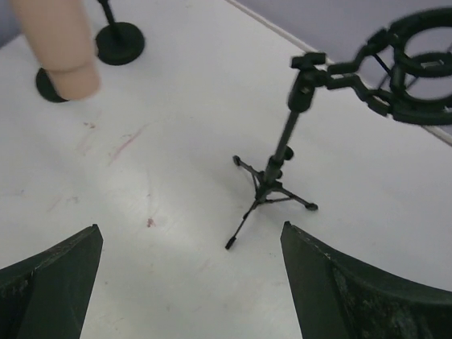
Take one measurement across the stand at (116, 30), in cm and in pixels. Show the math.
Physical span ~ 8.5 cm
Opposite edges: (100, 30), (140, 30)
Apparent span = 140 - 100 = 40 px
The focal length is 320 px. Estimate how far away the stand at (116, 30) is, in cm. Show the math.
Depth = focal length * physical span / apparent span = 320 * 8.5 / 40 = 68.0 cm
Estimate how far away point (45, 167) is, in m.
0.580
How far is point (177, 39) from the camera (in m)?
0.678
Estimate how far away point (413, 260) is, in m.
0.492
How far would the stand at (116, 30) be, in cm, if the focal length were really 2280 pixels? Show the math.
Depth = focal length * physical span / apparent span = 2280 * 8.5 / 40 = 484.5 cm
